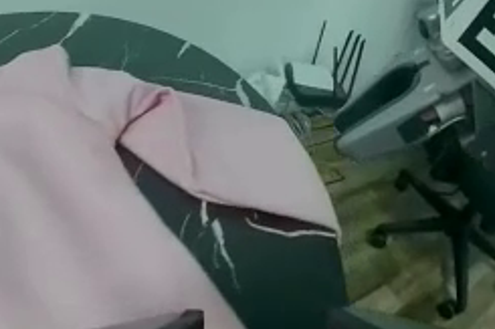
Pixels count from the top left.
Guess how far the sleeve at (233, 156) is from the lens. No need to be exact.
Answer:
24 cm
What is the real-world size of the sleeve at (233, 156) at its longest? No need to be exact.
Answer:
20 cm
